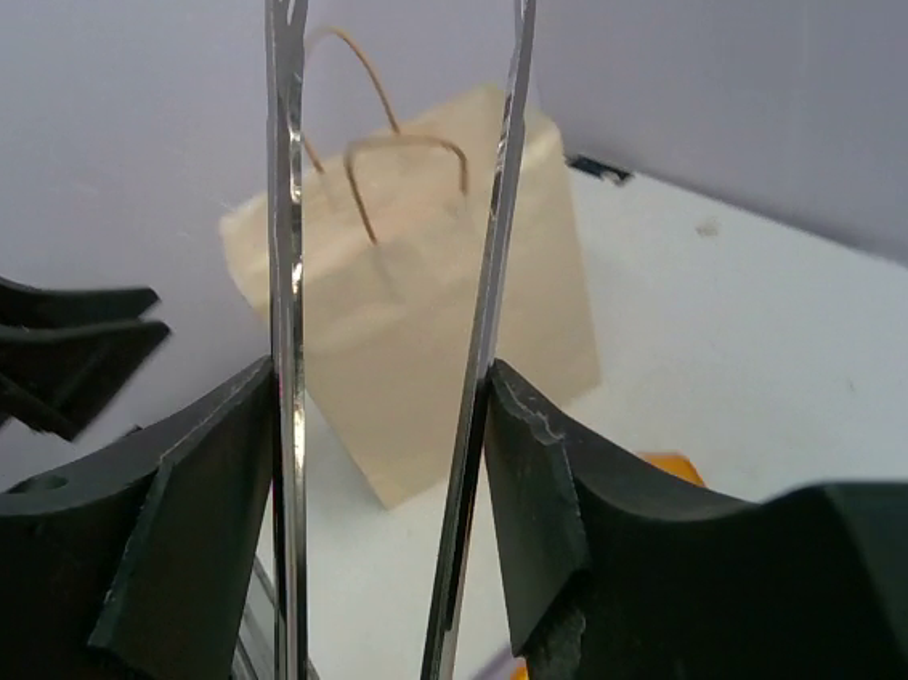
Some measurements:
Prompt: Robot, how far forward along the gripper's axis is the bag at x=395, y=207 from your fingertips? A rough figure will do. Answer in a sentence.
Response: Counting only the direction the gripper points, the bag at x=395, y=207 is ahead of the jaw tips by 34 centimetres.

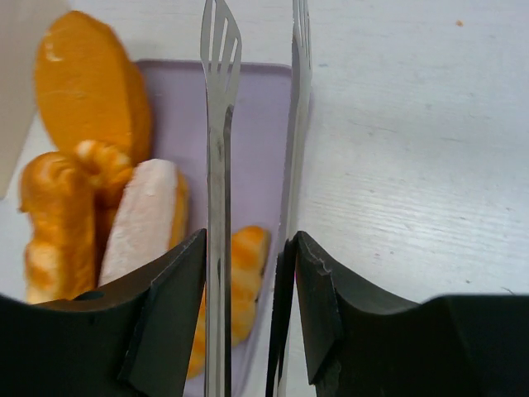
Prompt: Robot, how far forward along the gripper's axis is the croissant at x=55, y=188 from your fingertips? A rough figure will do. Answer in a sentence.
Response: Counting only the direction the gripper points, the croissant at x=55, y=188 is ahead of the jaw tips by 6 centimetres.

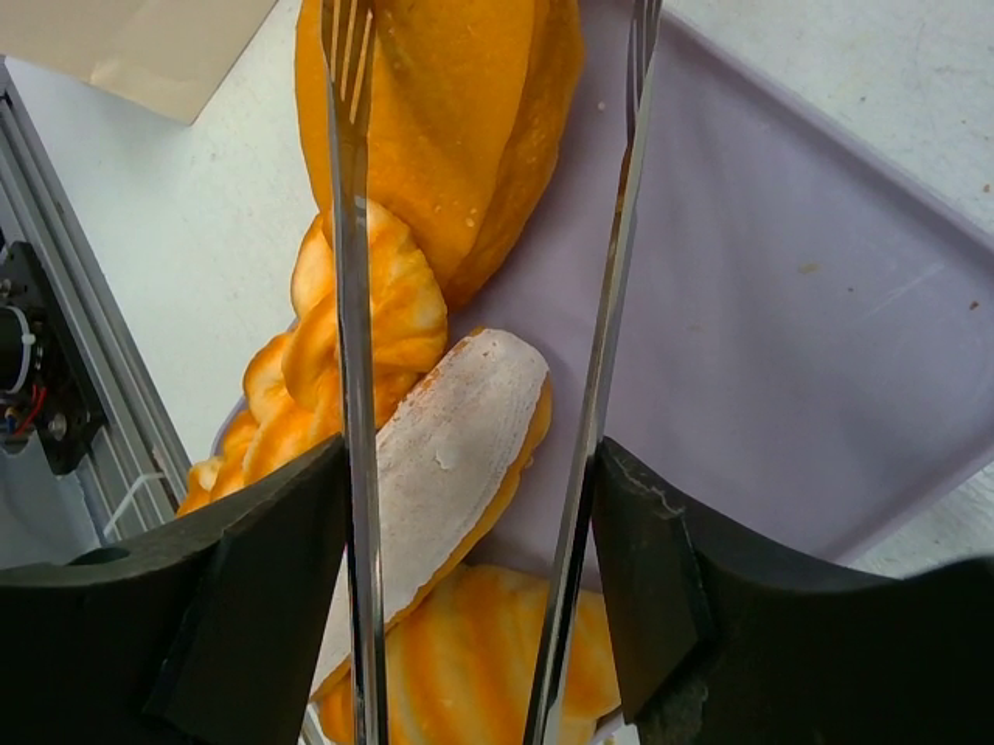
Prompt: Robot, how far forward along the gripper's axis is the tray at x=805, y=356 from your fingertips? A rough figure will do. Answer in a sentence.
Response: Counting only the direction the gripper points, the tray at x=805, y=356 is ahead of the jaw tips by 4 centimetres.

